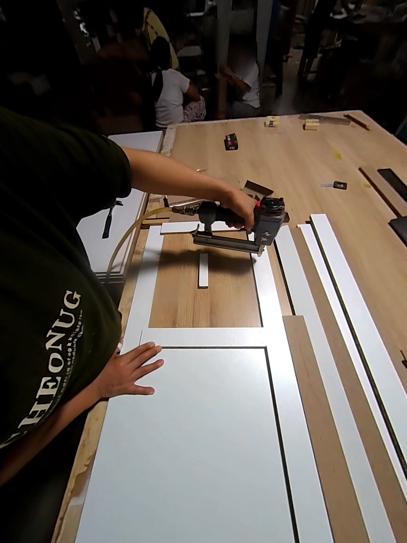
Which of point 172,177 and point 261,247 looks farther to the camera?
point 261,247

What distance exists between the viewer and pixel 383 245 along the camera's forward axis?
0.579 metres

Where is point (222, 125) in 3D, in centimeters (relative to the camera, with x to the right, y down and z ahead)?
(11.8, -91.4, 117.8)

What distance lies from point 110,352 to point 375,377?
571mm

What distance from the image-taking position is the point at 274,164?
864mm

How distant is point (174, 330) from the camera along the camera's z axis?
0.468 m

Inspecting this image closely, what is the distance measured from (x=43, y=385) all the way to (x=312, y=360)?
0.469 meters

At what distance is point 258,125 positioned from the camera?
44.42 inches

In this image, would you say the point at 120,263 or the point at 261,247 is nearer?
the point at 261,247

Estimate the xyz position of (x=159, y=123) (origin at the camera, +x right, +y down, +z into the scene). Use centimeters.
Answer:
(-50.1, -170.6, 216.5)

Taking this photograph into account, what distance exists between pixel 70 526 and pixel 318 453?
0.447 meters

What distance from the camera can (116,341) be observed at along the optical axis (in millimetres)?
439

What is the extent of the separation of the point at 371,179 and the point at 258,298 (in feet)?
2.543

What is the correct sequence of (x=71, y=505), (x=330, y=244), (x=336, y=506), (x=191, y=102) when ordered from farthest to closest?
(x=191, y=102)
(x=330, y=244)
(x=71, y=505)
(x=336, y=506)

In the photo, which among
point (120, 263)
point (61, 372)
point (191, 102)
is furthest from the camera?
point (191, 102)

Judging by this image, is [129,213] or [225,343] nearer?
[225,343]

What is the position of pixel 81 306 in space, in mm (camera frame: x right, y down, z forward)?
(-174, 50, 267)

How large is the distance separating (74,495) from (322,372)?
0.525 meters

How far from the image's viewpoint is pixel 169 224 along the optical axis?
676 mm

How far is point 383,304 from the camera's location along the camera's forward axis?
479 millimetres

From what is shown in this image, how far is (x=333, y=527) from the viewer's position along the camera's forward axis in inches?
11.04

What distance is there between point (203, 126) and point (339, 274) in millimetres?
1194

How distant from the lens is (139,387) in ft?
1.341
